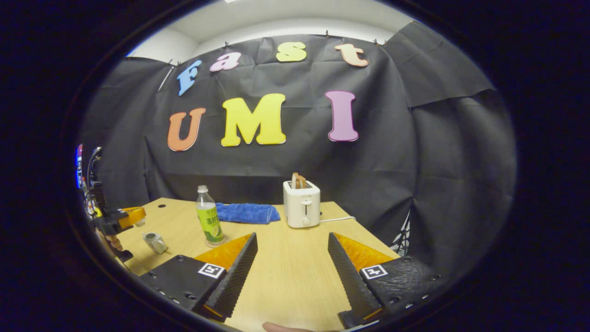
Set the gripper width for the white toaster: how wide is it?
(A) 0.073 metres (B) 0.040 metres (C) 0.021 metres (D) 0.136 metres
(D)
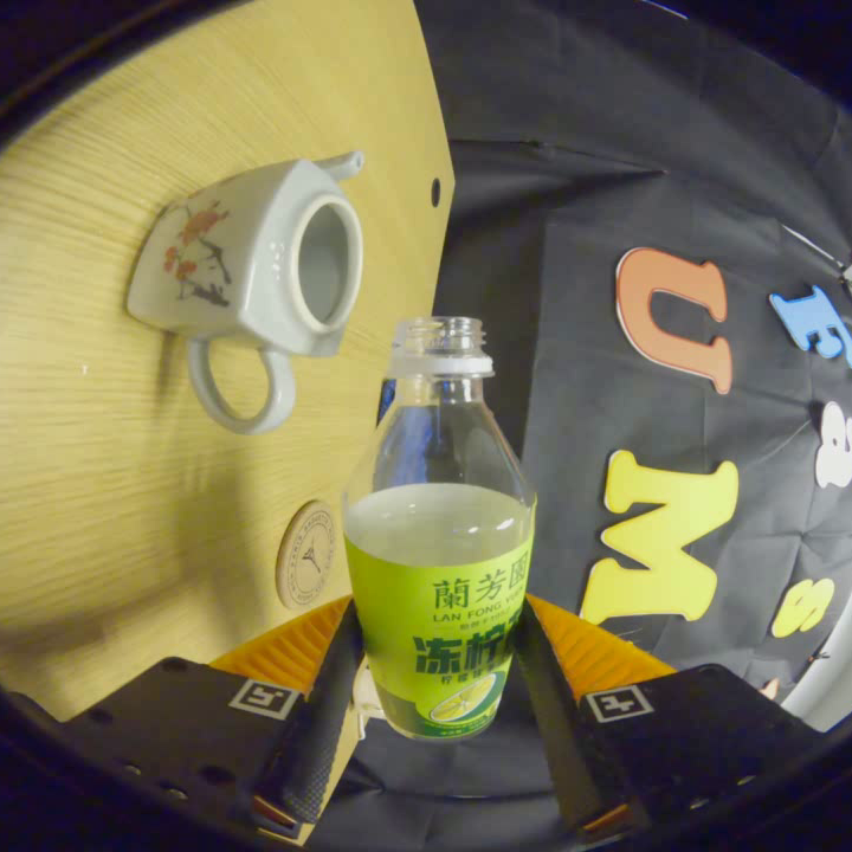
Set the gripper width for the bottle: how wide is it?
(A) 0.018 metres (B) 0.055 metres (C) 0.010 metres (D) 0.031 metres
(B)
